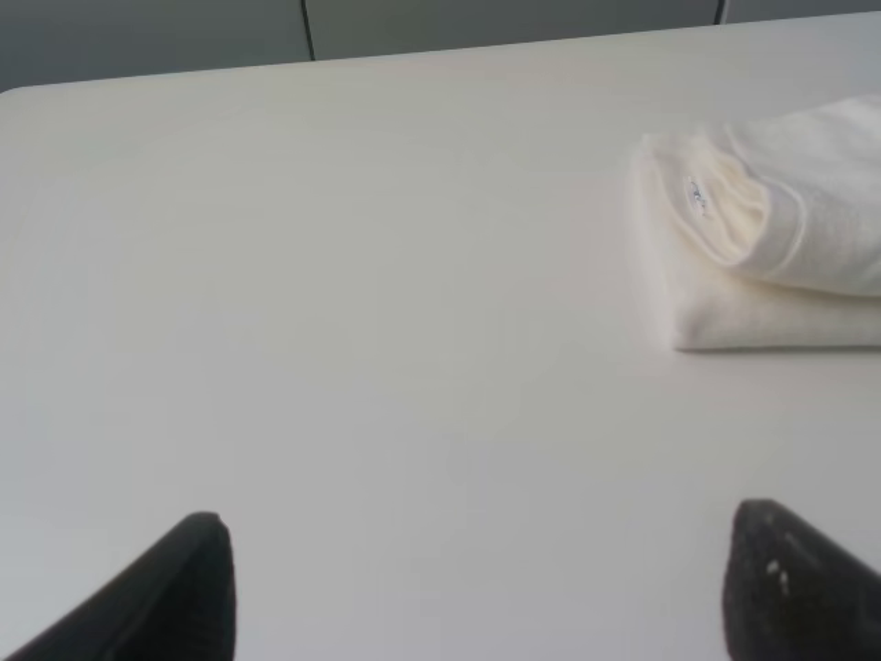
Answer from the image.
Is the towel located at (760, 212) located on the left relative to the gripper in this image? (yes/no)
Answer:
No.
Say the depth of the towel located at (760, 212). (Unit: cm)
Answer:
42.9
